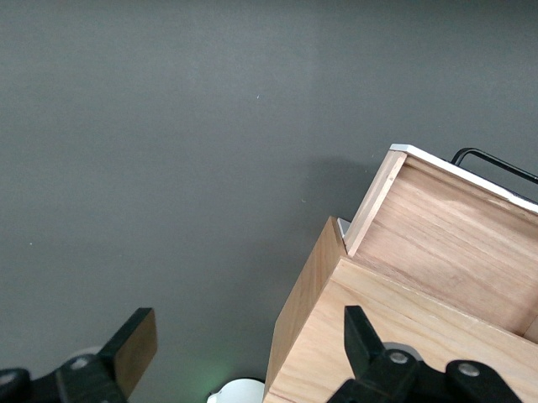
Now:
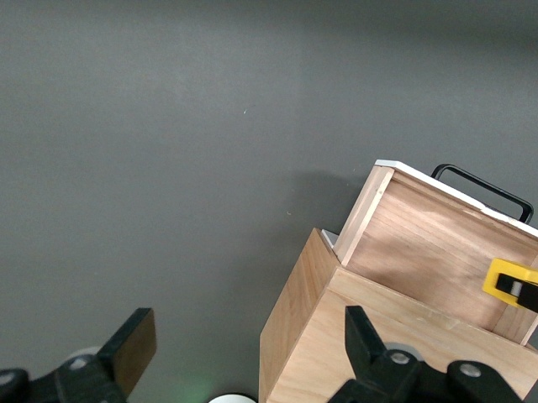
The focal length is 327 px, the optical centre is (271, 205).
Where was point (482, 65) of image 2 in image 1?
[526, 33]
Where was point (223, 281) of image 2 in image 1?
[238, 268]
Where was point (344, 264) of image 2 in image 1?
[350, 255]
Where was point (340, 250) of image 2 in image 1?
[349, 240]
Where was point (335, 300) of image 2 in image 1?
[339, 291]
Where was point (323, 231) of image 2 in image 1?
[338, 219]
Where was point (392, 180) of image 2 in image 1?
[407, 165]
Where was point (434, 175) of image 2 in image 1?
[454, 160]
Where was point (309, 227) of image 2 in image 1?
[325, 215]
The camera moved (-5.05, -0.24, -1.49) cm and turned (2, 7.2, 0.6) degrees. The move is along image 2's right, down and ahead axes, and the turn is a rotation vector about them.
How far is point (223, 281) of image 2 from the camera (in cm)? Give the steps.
In image 1: (238, 268)
Lens distortion: small
With the camera's turn undone = (238, 268) rotated by (-2, -7.2, -0.6) degrees = (196, 282)
Shift in x = 196 - 223 = -27 px
Pixels from centre = 196 - 271 = -75 px
Depth = (focal length * move right - pixels from centre * move ahead) / shift = (327 * (-5.05) - (-75) * (-1.49)) / (-27) = (-1651.35 - 111.75) / (-27) = -1763.1 / (-27) = 65.3 cm
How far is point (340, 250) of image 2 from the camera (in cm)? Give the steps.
In image 1: (349, 240)
Lens distortion: small
With the camera's turn undone = (349, 240) rotated by (-2, -7.2, -0.6) degrees = (307, 250)
Shift in x = 307 - 340 = -33 px
Pixels from centre = 307 - 271 = 36 px
Depth = (focal length * move right - pixels from centre * move ahead) / shift = (327 * (-5.05) - 36 * (-1.49)) / (-33) = (-1651.35 - (-53.64)) / (-33) = -1597.71 / (-33) = 48.4 cm
